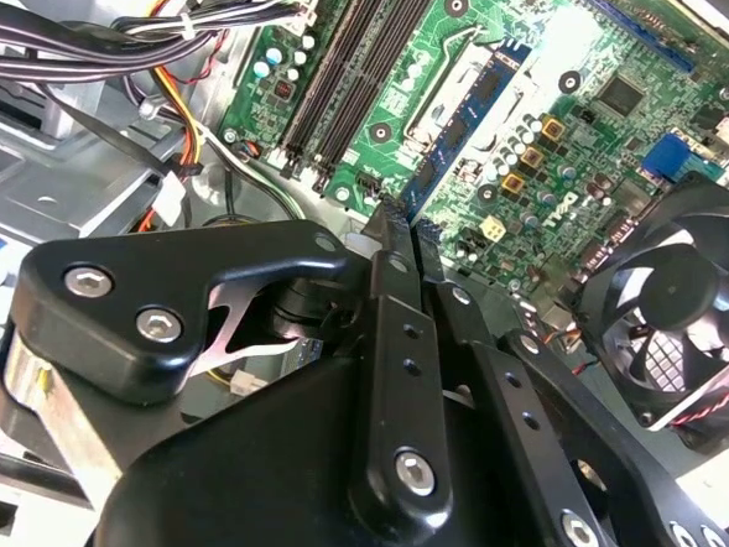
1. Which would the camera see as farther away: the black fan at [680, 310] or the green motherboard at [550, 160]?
The green motherboard
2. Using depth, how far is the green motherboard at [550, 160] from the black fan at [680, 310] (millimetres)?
About 114 mm
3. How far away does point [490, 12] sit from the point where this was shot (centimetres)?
About 24.4 cm
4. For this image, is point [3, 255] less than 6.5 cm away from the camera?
No
